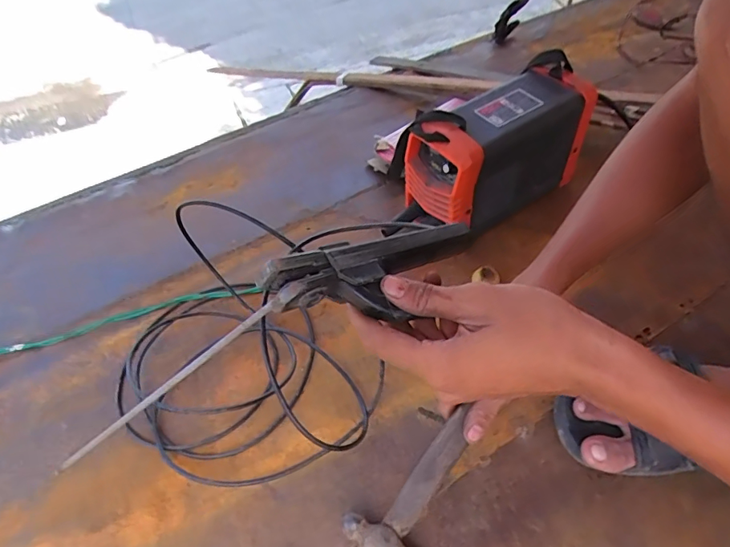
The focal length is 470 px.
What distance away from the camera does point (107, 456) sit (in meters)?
0.489

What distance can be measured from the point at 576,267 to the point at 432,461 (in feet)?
0.721

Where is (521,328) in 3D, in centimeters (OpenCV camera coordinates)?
(8.3, 2.9, 24.8)

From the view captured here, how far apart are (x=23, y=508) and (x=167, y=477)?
0.137 meters

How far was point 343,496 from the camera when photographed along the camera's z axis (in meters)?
0.451

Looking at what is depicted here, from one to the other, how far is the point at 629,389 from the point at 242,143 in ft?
2.534

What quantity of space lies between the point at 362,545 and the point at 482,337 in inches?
9.97

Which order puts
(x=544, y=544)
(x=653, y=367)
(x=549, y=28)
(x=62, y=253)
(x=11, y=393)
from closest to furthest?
(x=653, y=367), (x=544, y=544), (x=11, y=393), (x=62, y=253), (x=549, y=28)

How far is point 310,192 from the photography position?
0.766m

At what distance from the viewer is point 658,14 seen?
1.144 metres

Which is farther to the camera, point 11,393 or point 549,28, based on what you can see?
point 549,28

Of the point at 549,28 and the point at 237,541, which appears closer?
the point at 237,541

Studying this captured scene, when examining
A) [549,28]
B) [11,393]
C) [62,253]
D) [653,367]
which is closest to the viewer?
[653,367]

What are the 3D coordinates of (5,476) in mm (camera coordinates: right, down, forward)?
(-372, 210, 483)

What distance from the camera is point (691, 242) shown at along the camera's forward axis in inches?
25.46

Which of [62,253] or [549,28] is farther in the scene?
[549,28]

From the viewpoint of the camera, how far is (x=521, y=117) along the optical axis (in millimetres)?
588

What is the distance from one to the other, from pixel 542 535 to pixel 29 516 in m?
0.487

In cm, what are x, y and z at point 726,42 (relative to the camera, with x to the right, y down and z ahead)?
(15.1, -9.7, 19.6)

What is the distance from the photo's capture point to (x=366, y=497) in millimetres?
449

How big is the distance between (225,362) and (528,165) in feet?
1.520

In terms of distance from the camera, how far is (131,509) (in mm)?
454

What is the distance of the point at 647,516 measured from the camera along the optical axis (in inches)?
16.94
